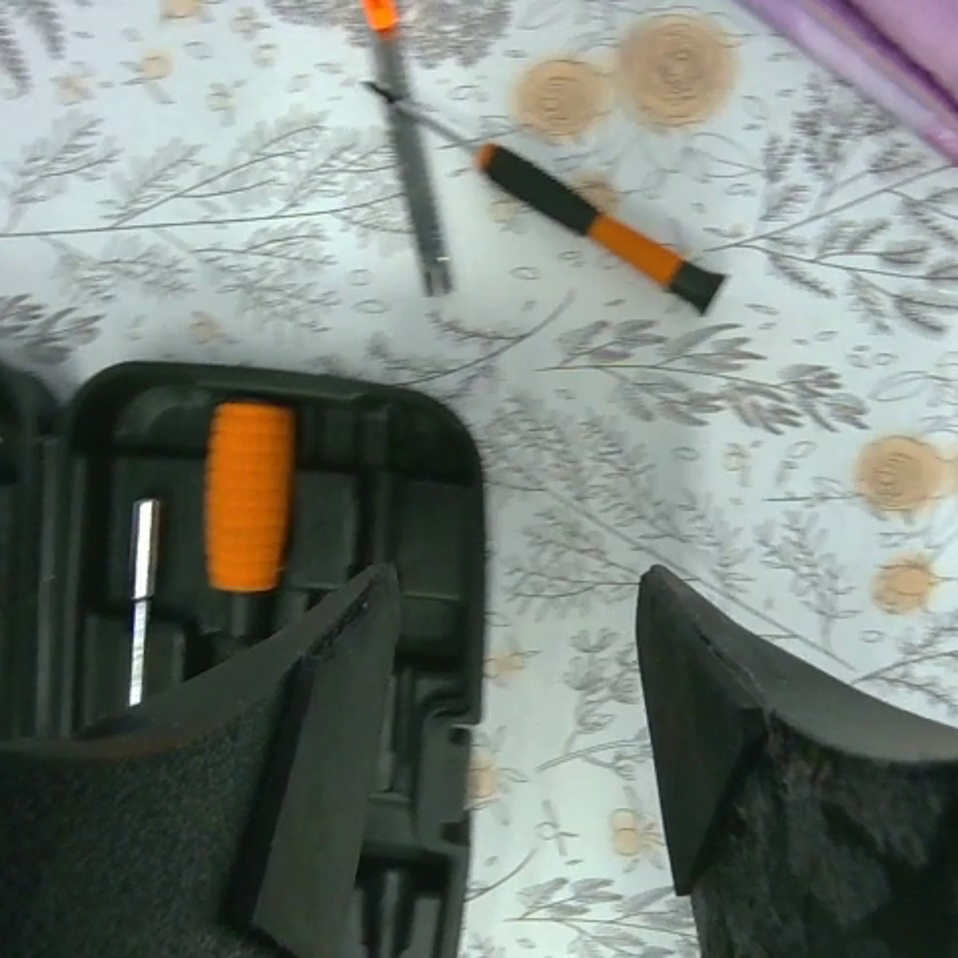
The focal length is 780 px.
Operator: Which direction, right or left, gets the black-and-orange screwdriver @ 521,178 over to the orange-handled screwdriver @ 252,434?
Robot: Left.
Operator: When the case @ 20,529 is moved to the orange-handled screwdriver @ 252,434, does it go right or left in the photo?
Robot: Right.
Operator: In image coordinates, must the case @ 20,529 move up or down to reach the black-and-orange screwdriver @ 521,178?
Robot: Up.
Operator: Say the robot moves its gripper 74 mm forward in the direction it's pointing. Would the fingertips end up short of where they'd be level with the black-and-orange screwdriver @ 521,178? True or false?
Robot: True.
